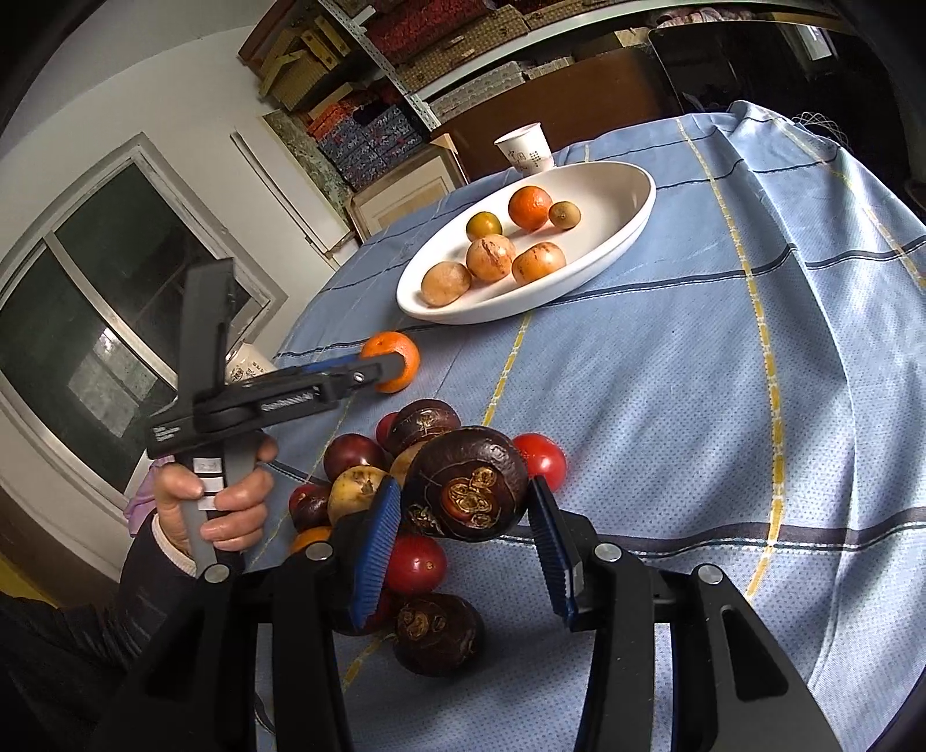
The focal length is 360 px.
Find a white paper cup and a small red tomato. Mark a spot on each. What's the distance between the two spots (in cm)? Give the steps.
White paper cup: at (524, 149), depth ≈ 40.2 cm
Small red tomato: at (541, 460), depth ≈ 14.6 cm
Offset in the image plane ≈ 36.9 cm
Depth offset = 40.2 - 14.6 = 25.6 cm
Straight-line distance = √(offset in the image plane² + depth offset²) = √(36.9² + 25.6²) = 44.9 cm
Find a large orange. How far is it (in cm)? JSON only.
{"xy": [393, 343], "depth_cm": 26.0}
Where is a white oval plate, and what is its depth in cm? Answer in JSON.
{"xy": [614, 243], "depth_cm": 19.2}
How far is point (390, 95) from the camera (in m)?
1.187
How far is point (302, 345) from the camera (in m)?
0.528
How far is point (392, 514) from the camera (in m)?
0.109
